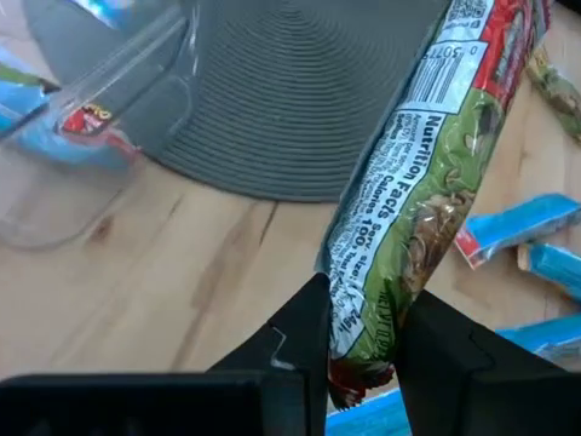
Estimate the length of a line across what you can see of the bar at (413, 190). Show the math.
Physical size ≈ 2.8 cm
Edges: (362, 166), (466, 215)
Size in the image = √((466 - 362)² + (215 - 166)²) = 115 px
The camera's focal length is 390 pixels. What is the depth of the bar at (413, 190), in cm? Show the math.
Depth = focal length · physical size / size in the image = 390 · 2.8 / 115 = 9.5 cm
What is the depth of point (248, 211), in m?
0.251
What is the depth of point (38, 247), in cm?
20.7
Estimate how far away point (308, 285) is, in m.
0.098
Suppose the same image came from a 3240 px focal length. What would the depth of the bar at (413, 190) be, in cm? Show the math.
Depth = focal length · physical size / size in the image = 3240 · 2.8 / 115 = 78.9 cm
